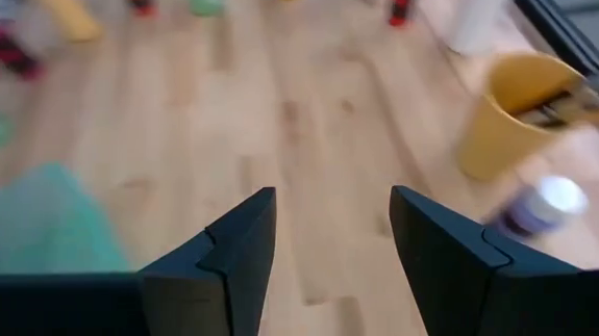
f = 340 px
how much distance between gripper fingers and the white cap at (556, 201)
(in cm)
18.5
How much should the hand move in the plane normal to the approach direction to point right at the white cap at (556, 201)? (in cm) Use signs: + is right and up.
15.0, -5.3
